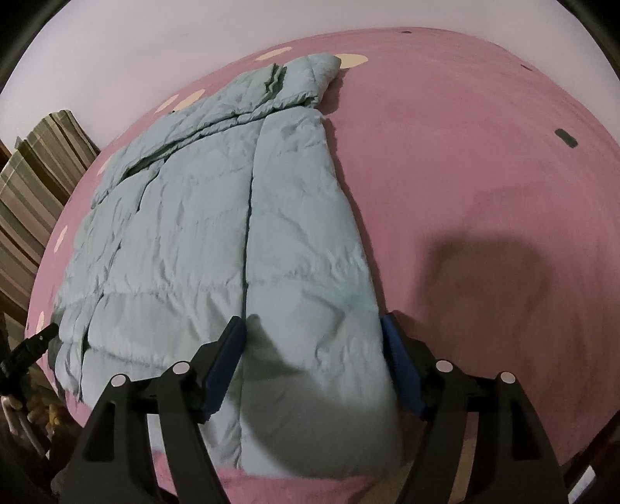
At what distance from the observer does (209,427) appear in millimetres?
86

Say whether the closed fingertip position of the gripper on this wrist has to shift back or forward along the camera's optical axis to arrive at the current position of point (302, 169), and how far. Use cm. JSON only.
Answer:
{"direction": "forward", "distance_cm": 2.2}

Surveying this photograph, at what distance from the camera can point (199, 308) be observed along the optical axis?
12.1cm

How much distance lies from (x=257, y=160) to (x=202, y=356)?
0.15 metres

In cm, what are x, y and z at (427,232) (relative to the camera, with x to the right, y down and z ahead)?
(6.7, -1.6, 12.5)

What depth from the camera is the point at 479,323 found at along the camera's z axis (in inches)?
3.69

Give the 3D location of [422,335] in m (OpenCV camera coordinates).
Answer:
(0.053, 0.036, 0.101)

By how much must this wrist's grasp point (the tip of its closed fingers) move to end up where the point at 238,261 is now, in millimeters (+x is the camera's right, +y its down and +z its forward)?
(-43, -35, 1)

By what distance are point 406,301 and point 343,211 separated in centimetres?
5.9

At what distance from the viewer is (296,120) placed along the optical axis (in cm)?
18.4

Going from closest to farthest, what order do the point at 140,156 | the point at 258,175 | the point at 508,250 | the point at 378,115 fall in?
the point at 508,250 → the point at 258,175 → the point at 378,115 → the point at 140,156

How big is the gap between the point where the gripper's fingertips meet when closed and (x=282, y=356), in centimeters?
3.5

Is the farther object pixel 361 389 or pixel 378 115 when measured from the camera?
pixel 378 115

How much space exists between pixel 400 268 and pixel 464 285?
3.7cm

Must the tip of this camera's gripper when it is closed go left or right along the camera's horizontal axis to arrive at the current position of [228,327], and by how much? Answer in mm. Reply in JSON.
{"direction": "left", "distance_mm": 38}

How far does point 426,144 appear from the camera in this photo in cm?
16.1

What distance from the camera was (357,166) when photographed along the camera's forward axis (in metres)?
0.17

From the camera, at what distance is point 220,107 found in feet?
0.84

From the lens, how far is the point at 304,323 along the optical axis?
102 millimetres

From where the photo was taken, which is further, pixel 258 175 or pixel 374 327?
pixel 258 175

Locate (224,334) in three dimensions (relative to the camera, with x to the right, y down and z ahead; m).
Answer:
(-0.037, 0.032, 0.093)

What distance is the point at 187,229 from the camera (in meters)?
0.16

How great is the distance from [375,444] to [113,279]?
0.23 m

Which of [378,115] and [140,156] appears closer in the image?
[378,115]

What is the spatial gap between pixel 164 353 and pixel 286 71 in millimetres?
346

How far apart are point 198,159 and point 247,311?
0.563 ft

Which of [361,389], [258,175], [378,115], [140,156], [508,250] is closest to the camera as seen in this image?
[361,389]
